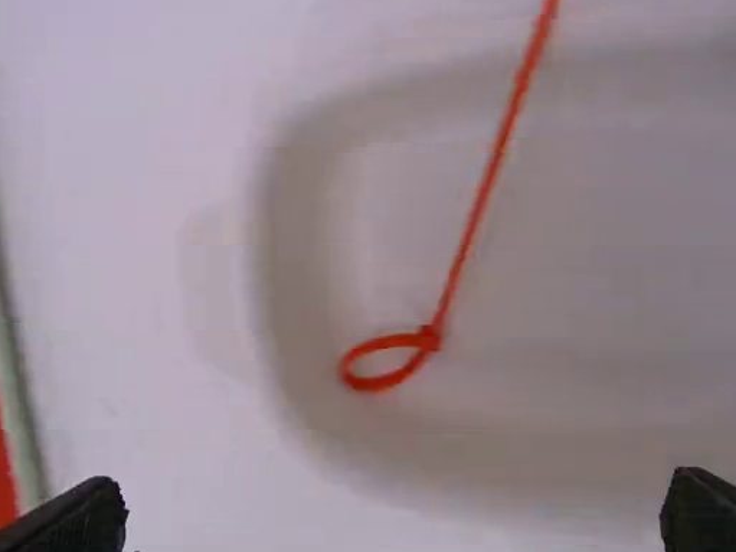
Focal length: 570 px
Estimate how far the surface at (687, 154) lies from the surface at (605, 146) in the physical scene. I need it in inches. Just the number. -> 1.0
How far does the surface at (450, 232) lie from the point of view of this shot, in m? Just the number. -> 0.205
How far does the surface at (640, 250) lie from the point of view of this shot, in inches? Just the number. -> 7.2
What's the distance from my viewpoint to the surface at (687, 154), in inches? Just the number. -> 6.9
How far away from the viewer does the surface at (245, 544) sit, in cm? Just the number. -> 26.0
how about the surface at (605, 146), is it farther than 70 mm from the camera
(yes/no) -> yes
